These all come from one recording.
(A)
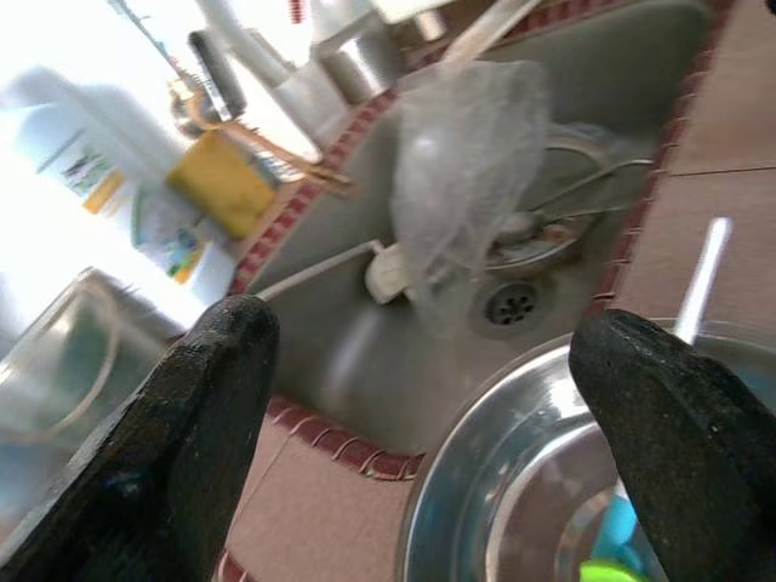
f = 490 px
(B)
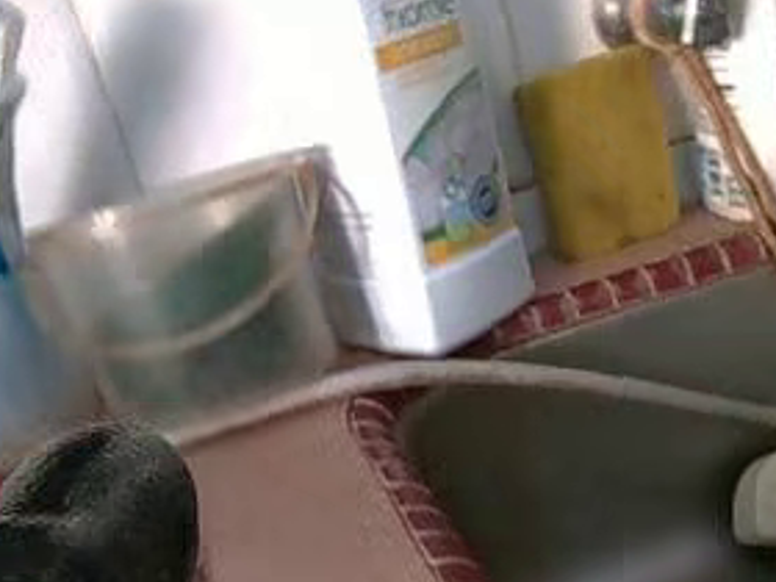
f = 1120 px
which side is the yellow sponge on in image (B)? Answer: right
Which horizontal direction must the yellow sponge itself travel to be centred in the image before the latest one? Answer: right
